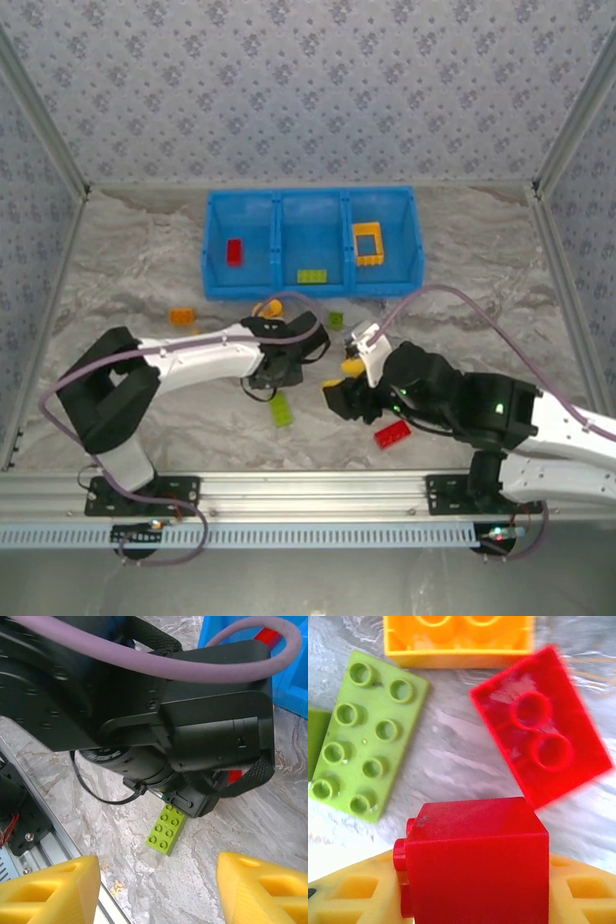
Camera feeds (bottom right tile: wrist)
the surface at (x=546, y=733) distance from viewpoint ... 3 in
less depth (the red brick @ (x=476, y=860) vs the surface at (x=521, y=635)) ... the red brick @ (x=476, y=860)
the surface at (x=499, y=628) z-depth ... 3 in
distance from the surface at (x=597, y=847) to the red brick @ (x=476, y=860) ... 3 in
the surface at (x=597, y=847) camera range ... 4 in
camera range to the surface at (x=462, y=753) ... 4 in
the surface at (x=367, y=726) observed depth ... 4 in
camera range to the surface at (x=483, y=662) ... 4 in
